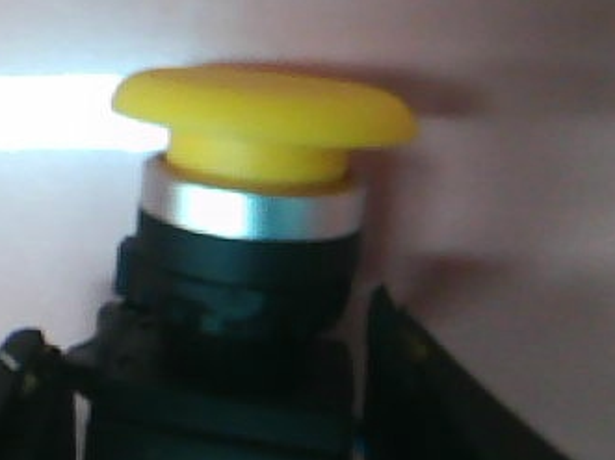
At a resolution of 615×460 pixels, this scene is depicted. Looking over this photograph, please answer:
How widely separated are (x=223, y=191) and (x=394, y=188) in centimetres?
4.5

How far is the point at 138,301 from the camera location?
0.368ft

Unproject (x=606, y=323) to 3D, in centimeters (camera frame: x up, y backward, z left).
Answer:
(-1.3, -14.5, -4.4)

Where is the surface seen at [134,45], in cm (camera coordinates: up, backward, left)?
(2.9, -13.9, 2.7)

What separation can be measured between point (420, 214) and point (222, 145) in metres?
0.046

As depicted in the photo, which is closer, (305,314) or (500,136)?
(305,314)

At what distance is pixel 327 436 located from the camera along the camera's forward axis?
0.333 feet

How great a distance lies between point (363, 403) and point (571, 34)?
71 millimetres

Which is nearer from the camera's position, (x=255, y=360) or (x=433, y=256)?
(x=255, y=360)

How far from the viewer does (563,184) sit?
0.141 meters

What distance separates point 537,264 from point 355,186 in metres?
0.043

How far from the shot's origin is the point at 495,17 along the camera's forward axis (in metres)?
0.137

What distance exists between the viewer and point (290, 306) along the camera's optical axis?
0.107m

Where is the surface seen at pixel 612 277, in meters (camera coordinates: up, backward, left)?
(-0.007, -0.144, -0.044)

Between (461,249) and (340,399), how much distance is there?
5.4cm

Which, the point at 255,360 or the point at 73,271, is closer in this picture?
the point at 255,360

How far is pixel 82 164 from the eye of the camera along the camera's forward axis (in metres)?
0.142

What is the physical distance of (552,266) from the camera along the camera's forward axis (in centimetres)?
14.4

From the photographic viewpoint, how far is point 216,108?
102 millimetres

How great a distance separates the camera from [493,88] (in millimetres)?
139
